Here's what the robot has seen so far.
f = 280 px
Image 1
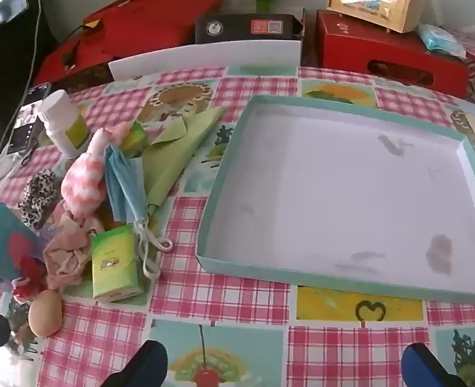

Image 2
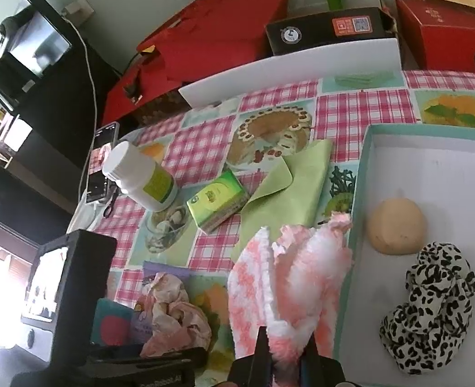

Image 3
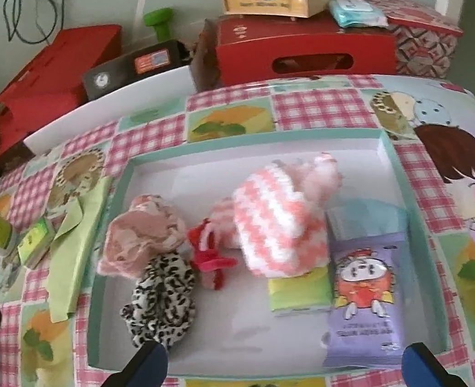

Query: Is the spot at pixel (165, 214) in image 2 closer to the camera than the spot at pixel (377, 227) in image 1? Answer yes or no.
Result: no
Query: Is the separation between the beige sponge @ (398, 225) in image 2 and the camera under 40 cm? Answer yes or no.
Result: yes
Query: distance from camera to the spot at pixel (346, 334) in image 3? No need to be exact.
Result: ~16 cm
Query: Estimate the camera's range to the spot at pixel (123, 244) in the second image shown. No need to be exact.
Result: ~39 cm
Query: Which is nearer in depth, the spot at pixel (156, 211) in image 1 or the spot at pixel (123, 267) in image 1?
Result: the spot at pixel (123, 267) in image 1
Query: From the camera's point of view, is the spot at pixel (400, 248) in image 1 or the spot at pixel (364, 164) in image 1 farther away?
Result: the spot at pixel (364, 164) in image 1
